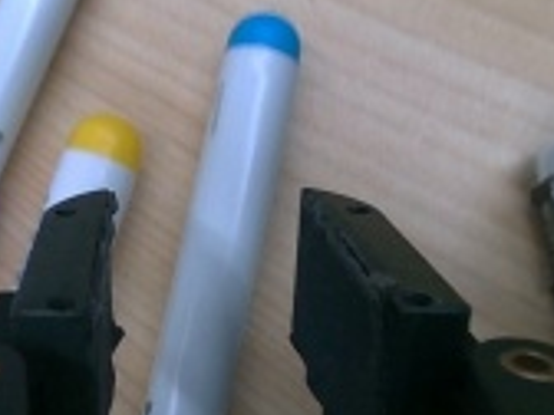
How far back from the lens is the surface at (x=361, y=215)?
approximately 3.7 in
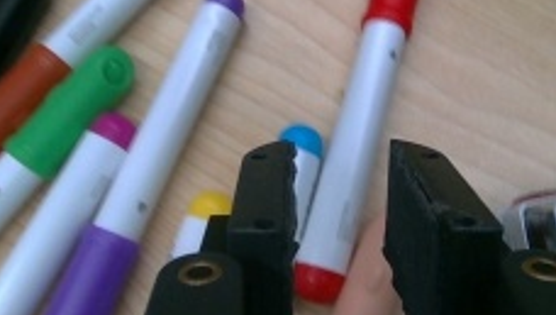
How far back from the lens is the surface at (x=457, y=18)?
approximately 7.3 in
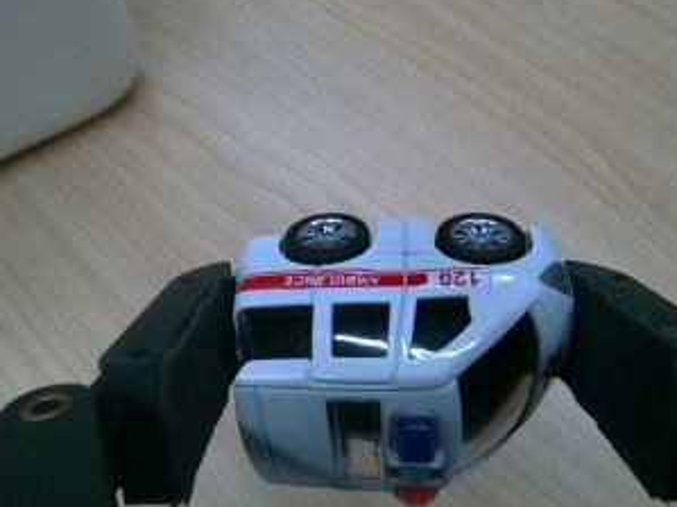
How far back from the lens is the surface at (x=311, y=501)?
approximately 6.7 in
